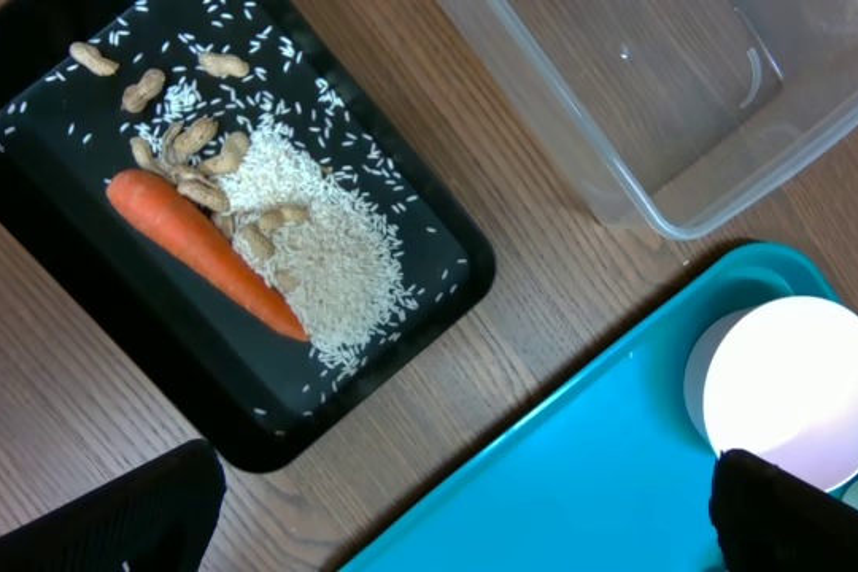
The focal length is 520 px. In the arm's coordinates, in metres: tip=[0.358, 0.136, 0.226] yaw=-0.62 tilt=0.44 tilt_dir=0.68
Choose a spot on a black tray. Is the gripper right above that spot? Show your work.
Black tray: pixel (204, 350)
Spot straight below the gripper: (420, 329)
Error right in the image ≈ -0.129 m
Error up in the image ≈ -0.014 m
Image right, in the arm's axes = (cos(yaw), sin(yaw)) = (cos(-0.62), sin(-0.62)) = (0.814, -0.581)
Image up, in the arm's axes = (-sin(yaw), cos(yaw)) = (0.581, 0.814)
Move = error right · image right + error up · image up = -0.129 · (0.814, -0.581) + (-0.014) · (0.581, 0.814) = (-0.113, 0.064) m
Goal = tip + move = (0.358, 0.136) + (-0.113, 0.064) = (0.245, 0.200) m
Length of the move = √((-0.113)² + 0.064²) = 0.130 m
Lined up (within 0.02 m)? 0.130 ≥ 0.02, so no
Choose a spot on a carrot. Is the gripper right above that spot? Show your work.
Carrot: pixel (158, 212)
Spot straight below the gripper: (420, 329)
Error right in the image ≈ -0.144 m
Error up in the image ≈ 0.066 m
Image right, in the arm's axes = (cos(yaw), sin(yaw)) = (cos(-0.62), sin(-0.62)) = (0.814, -0.581)
Image up, in the arm's axes = (-sin(yaw), cos(yaw)) = (0.581, 0.814)
Move = error right · image right + error up · image up = -0.144 · (0.814, -0.581) + 0.066 · (0.581, 0.814) = (-0.079, 0.137) m
Goal = tip + move = (0.358, 0.136) + (-0.079, 0.137) = (0.279, 0.273) m
Length of the move = √((-0.079)² + 0.137²) = 0.158 m
Lined up (within 0.02 m)? 0.158 ≥ 0.02, so no
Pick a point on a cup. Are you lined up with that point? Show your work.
Cup: pixel (787, 383)
Spot straight below the gripper: (420, 329)
Error right in the image ≈ 0.237 m
Error up in the image ≈ -0.034 m
Image right, in the arm's axes = (cos(yaw), sin(yaw)) = (cos(-0.62), sin(-0.62)) = (0.814, -0.581)
Image up, in the arm's axes = (-sin(yaw), cos(yaw)) = (0.581, 0.814)
Move = error right · image right + error up · image up = 0.237 · (0.814, -0.581) + (-0.034) · (0.581, 0.814) = (0.173, -0.165) m
Goal = tip + move = (0.358, 0.136) + (0.173, -0.165) = (0.531, -0.029) m
Length of the move = √(0.173² + (-0.165)²) = 0.239 m
Lined up (within 0.02 m)? 0.239 ≥ 0.02, so no
